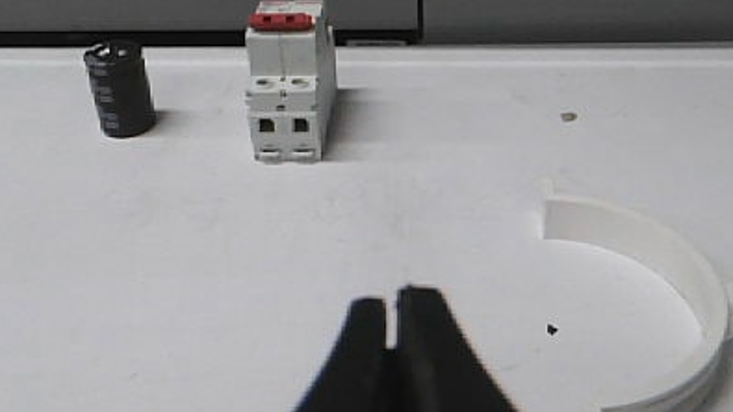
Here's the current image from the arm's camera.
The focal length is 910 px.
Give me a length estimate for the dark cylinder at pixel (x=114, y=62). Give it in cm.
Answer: 5.3 centimeters
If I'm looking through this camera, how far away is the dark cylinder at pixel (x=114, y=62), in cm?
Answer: 47.6 centimeters
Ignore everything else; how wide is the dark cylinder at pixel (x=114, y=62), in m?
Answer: 0.027 meters
